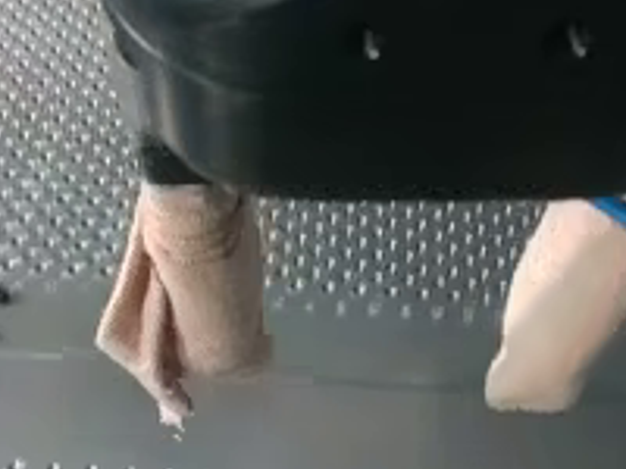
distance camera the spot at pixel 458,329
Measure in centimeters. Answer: 57.7cm.
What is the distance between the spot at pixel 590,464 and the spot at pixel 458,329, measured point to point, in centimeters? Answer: 11.2cm.
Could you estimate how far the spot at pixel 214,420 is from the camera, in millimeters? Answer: 526mm.
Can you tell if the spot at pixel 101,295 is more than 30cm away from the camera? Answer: Yes.
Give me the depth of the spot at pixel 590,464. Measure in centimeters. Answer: 51.7cm.
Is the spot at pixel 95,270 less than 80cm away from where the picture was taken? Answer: Yes.
